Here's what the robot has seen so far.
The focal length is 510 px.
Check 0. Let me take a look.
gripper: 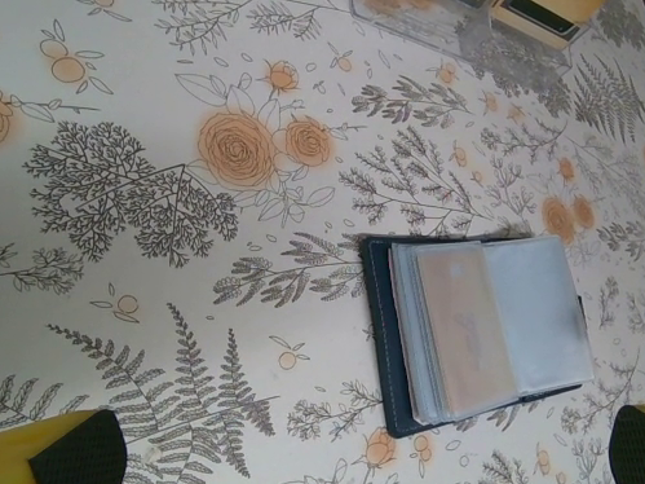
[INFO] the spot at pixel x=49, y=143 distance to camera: 207 mm
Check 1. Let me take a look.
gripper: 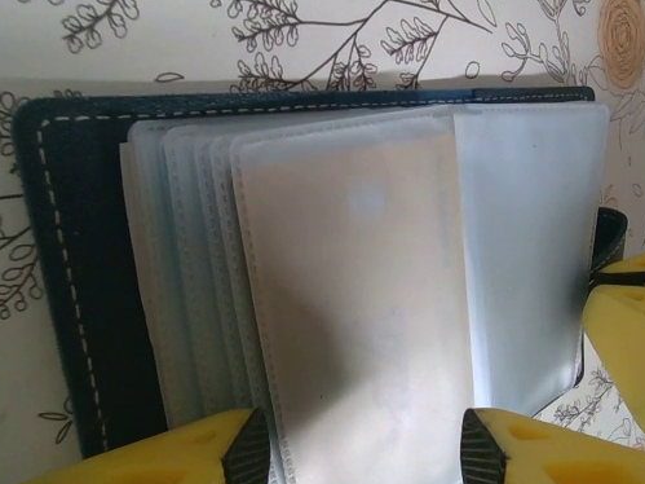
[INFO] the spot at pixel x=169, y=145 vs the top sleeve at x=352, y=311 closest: the spot at pixel x=169, y=145
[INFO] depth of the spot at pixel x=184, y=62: 91 mm
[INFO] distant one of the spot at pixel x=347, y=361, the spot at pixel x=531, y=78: the spot at pixel x=531, y=78
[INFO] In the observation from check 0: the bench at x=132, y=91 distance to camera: 230 mm
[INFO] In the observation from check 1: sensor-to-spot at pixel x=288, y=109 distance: 101 mm
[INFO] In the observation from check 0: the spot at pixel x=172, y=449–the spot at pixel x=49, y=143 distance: 130 mm
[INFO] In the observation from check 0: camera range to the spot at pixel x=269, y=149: 259 mm
